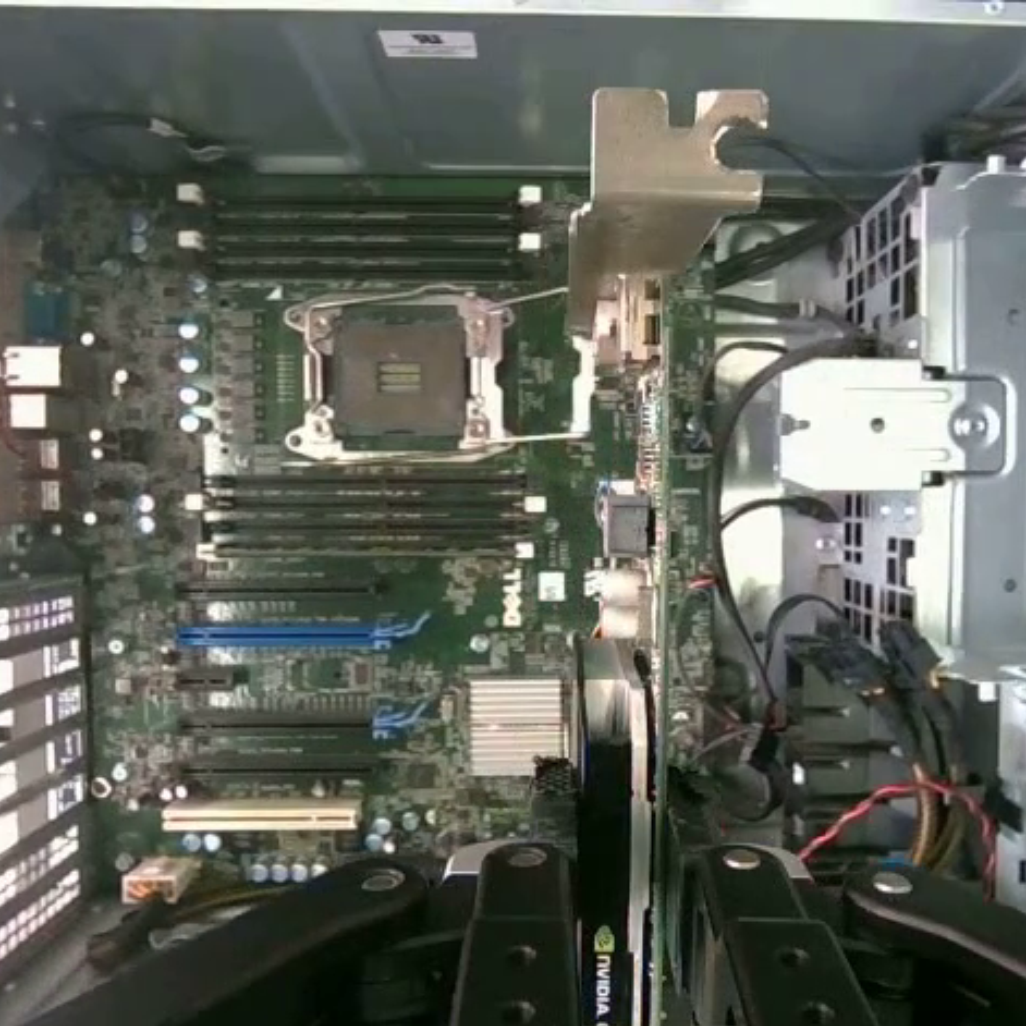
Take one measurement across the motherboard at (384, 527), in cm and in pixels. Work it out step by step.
Actual span ≈ 29.2 cm
Opposite edges: (44, 532), (700, 523)
Span in the image = √((700 − 44)² + (532 − 523)²) = 656 px
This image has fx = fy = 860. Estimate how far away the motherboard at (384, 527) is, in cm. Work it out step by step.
Depth = focal length × actual span / span in the image = 860 × 29.2 / 656 = 38.3 cm
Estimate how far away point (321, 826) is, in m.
0.380
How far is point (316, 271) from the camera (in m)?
0.383
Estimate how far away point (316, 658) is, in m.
0.391
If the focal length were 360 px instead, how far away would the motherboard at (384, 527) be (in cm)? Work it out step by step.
Depth = focal length × actual span / span in the image = 360 × 29.2 / 656 = 16.0 cm
